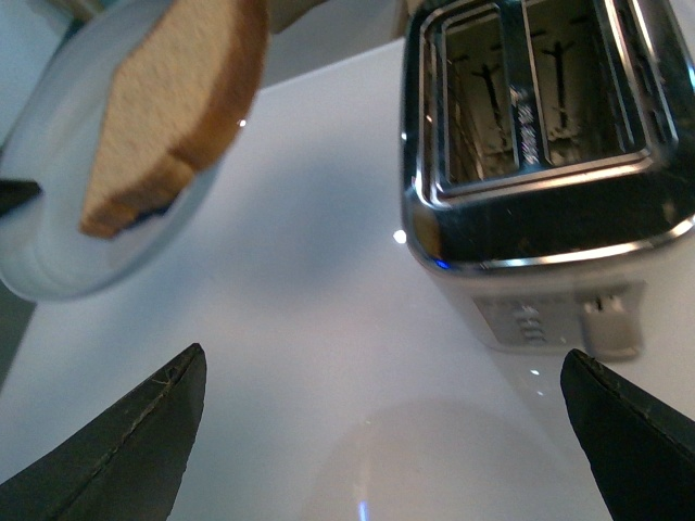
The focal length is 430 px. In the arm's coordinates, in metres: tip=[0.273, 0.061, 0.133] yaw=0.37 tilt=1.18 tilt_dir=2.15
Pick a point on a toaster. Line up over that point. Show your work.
Toaster: pixel (495, 157)
Spot straight below the gripper: (530, 502)
Error right in the image ~ 0.038 m (measured parallel to the ground, though from here the point appears left of the landing spot)
Error up in the image ~ 0.265 m
Image right, in the arm's axes = (cos(yaw), sin(yaw)) = (cos(0.37), sin(0.37)) = (0.932, 0.362)
Image up, in the arm's axes = (-sin(yaw), cos(yaw)) = (-0.362, 0.932)
Move = error right * image right + error up * image up = 0.038 * (0.932, 0.362) + 0.265 * (-0.362, 0.932) = (-0.061, 0.261) m
New position = tip + move = (0.273, 0.061) + (-0.061, 0.261) = (0.212, 0.322) m
Distance to move = sqrt((-0.061)**2 + 0.261**2) = 0.268 m
Lined up before moving (within 0.02 m)? 0.268 >= 0.02, so no
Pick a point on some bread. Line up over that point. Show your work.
Bread: pixel (181, 92)
Spot straight below the gripper: (530, 502)
Error right in the image ~ -0.090 m
Error up in the image ~ 0.143 m
Image right, in the arm's axes = (cos(yaw), sin(yaw)) = (cos(0.37), sin(0.37)) = (0.932, 0.362)
Image up, in the arm's axes = (-sin(yaw), cos(yaw)) = (-0.362, 0.932)
Move = error right * image right + error up * image up = -0.090 * (0.932, 0.362) + 0.143 * (-0.362, 0.932) = (-0.136, 0.101) m
New position = tip + move = (0.273, 0.061) + (-0.136, 0.101) = (0.137, 0.162) m
Distance to move = sqrt((-0.136)**2 + 0.101**2) = 0.169 m
Lined up before moving (within 0.02 m)? 0.169 >= 0.02, so no
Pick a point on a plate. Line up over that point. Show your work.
Plate: pixel (49, 261)
Spot straight below the gripper: (530, 502)
Error right in the image ~ -0.221 m
Error up in the image ~ 0.109 m
Image right, in the arm's axes = (cos(yaw), sin(yaw)) = (cos(0.37), sin(0.37)) = (0.932, 0.362)
Image up, in the arm's axes = (-sin(yaw), cos(yaw)) = (-0.362, 0.932)
Move = error right * image right + error up * image up = -0.221 * (0.932, 0.362) + 0.109 * (-0.362, 0.932) = (-0.245, 0.022) m
New position = tip + move = (0.273, 0.061) + (-0.245, 0.022) = (0.028, 0.083) m
Distance to move = sqrt((-0.245)**2 + 0.022**2) = 0.246 m
Lined up before moving (within 0.02 m)? 0.246 >= 0.02, so no
